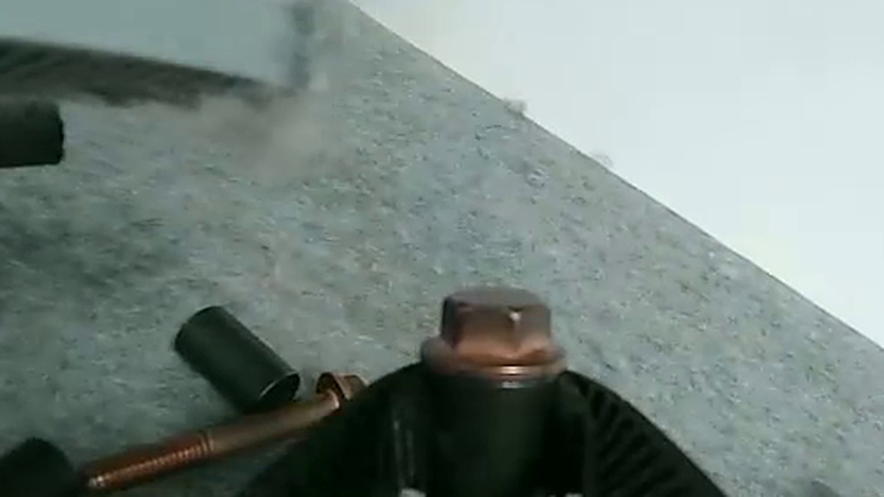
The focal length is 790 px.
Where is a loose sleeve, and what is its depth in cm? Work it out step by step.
Pixel: (235, 358)
Opposite edges: (188, 319), (282, 405)
Size in the image = √((282 - 188)² + (405 - 319)²) = 127 px
Real size ≈ 3.7 cm
Depth = focal length · real size / size in the image = 790 · 3.7 / 127 = 23.0 cm
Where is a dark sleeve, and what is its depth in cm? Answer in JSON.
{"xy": [484, 487], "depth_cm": 11.2}
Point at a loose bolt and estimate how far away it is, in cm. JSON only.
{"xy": [217, 434], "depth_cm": 20.9}
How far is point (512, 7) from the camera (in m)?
0.47
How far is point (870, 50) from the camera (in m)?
0.39
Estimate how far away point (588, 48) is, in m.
0.46
